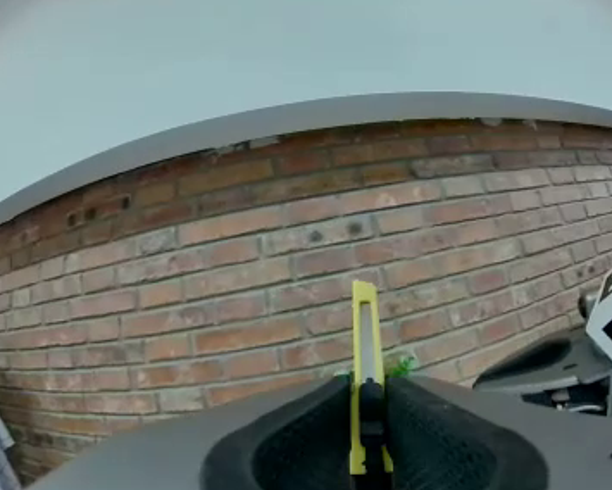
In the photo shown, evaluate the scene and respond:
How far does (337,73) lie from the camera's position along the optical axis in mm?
460

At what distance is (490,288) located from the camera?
1.641 feet

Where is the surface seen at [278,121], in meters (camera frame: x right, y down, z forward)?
(-0.063, -0.251, 0.516)

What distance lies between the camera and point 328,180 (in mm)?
585

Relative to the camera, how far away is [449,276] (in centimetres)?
51.7

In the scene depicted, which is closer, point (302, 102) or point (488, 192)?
point (302, 102)

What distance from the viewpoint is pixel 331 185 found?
0.581 meters

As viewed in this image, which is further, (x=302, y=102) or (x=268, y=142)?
(x=268, y=142)

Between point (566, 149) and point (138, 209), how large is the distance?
1245 mm

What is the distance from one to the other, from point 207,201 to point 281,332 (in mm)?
338

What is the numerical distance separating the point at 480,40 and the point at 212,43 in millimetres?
621

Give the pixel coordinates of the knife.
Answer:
[364, 364]

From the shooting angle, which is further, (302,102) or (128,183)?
(128,183)

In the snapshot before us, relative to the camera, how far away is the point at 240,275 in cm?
56.7

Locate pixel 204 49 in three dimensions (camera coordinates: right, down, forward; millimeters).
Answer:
(-244, -428, 507)

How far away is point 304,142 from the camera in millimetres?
607

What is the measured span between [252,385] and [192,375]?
140mm

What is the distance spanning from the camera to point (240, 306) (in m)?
0.555
